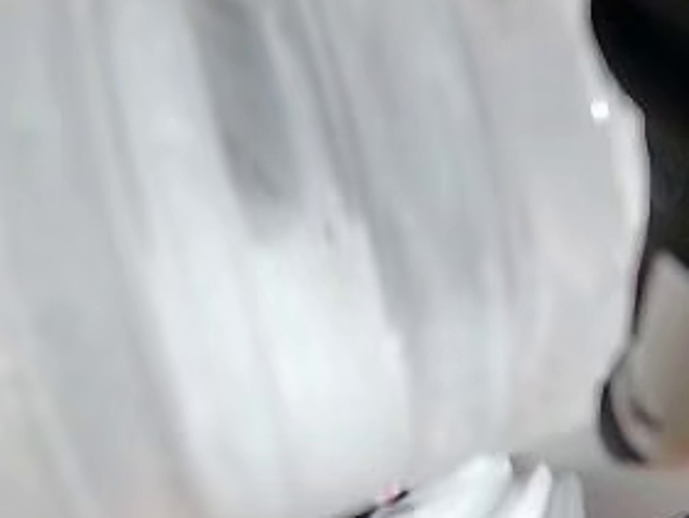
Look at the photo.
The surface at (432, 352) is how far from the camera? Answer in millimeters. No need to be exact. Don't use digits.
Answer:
Ninety-nine millimetres
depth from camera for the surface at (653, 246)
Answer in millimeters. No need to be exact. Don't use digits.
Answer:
Eighty-one millimetres
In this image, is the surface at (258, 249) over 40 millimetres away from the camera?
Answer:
Yes
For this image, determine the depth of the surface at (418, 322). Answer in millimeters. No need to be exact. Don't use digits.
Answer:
Ninety-eight millimetres
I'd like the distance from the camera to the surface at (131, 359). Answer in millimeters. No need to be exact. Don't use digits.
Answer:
Ninety-two millimetres
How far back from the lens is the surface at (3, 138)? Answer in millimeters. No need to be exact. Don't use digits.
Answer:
Ninety-five millimetres
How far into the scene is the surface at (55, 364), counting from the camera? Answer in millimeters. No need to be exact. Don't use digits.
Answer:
Ninety-two millimetres
